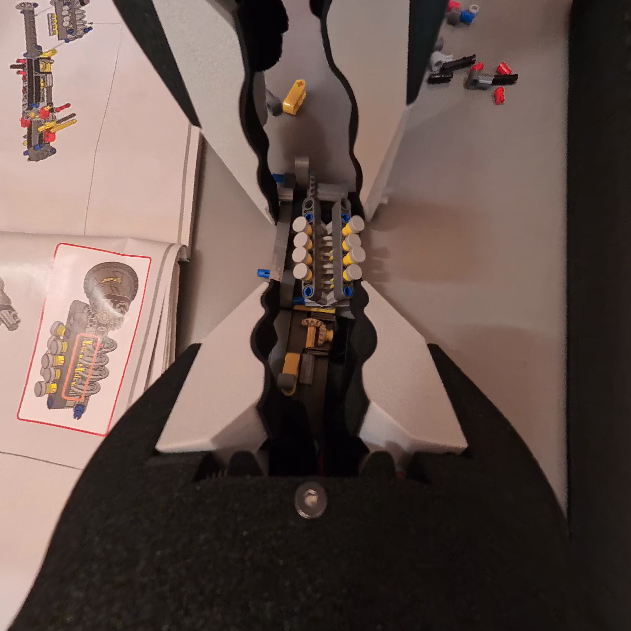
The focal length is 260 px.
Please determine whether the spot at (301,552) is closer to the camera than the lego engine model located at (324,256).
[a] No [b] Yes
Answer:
[b]
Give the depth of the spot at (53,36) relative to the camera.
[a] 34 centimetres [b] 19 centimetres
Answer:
[b]
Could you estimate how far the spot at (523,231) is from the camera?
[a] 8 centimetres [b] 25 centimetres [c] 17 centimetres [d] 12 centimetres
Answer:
[c]
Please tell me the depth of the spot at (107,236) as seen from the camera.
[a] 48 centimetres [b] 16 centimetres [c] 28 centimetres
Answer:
[b]
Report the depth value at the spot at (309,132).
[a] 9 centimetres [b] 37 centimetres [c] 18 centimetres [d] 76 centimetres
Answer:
[c]
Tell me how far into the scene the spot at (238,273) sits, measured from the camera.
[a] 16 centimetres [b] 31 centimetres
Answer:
[a]
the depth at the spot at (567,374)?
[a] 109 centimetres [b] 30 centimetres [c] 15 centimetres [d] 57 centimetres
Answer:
[c]
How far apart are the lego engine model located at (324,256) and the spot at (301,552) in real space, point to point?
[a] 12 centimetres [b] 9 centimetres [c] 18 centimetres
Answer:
[a]
